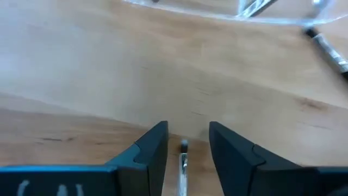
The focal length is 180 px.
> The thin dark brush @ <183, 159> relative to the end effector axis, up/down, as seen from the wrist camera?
Looks like 0.02m down.
